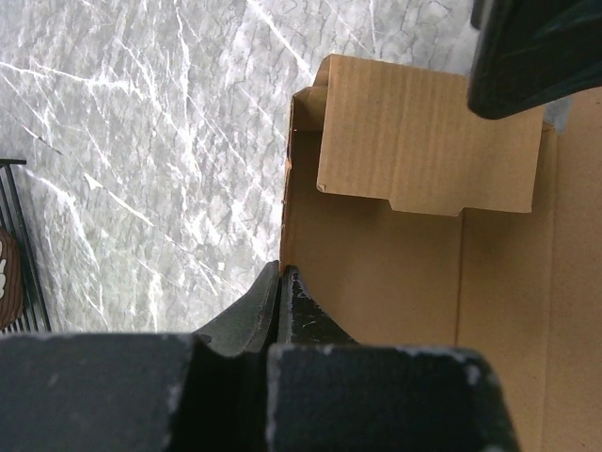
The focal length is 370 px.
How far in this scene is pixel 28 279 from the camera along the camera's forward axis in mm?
382

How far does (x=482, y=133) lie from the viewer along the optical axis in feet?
0.45

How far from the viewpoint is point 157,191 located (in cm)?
30.0

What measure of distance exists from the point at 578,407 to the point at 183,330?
10.16 inches

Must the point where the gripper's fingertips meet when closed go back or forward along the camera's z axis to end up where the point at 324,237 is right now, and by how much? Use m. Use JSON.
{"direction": "forward", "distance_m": 0.027}

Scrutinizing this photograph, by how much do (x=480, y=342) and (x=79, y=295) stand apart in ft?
1.17

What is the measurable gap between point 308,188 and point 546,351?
0.406 ft

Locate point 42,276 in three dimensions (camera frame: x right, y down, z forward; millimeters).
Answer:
(-273, 51, 387)

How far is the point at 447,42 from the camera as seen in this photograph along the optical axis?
0.638 ft

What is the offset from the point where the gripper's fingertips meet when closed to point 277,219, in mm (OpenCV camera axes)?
(-10, -23, 102)

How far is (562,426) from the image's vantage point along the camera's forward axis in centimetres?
14.4

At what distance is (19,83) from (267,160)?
31.4 cm

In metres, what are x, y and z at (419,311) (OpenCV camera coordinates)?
(0.059, 0.041, 0.180)

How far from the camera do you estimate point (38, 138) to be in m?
0.37

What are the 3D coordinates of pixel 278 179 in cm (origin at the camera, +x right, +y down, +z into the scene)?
(-1.4, -3.3, 24.9)

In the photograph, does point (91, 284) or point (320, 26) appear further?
point (91, 284)

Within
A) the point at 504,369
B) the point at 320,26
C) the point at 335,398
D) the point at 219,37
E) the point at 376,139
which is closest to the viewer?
the point at 335,398

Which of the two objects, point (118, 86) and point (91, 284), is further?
point (91, 284)

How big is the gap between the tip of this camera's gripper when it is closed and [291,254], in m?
0.02

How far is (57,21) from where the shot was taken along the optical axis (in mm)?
341

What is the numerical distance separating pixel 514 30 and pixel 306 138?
0.333ft

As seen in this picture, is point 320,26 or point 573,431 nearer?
point 573,431

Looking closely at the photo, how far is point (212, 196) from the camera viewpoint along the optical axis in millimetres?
275

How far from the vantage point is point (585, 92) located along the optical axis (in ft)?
0.47

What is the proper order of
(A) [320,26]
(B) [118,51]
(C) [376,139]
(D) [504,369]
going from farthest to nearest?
(B) [118,51] > (A) [320,26] > (D) [504,369] > (C) [376,139]

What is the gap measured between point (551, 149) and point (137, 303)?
0.32 meters

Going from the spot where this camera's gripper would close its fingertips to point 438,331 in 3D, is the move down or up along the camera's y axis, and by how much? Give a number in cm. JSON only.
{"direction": "down", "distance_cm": 3.4}
